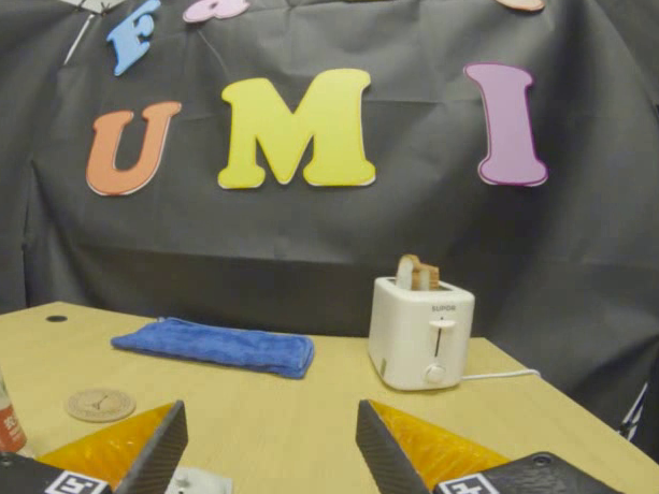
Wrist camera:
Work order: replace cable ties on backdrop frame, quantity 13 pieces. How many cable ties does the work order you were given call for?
13 pieces

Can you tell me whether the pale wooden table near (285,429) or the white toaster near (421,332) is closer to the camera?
The pale wooden table sits closer.

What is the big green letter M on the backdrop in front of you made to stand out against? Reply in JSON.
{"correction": "the letter M is yellow, not green", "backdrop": "black"}

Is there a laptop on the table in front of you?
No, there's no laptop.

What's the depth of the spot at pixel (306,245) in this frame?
It's roughly 28.1 inches from the lens.

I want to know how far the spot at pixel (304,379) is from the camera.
19.7 inches.

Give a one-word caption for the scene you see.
Tabletop

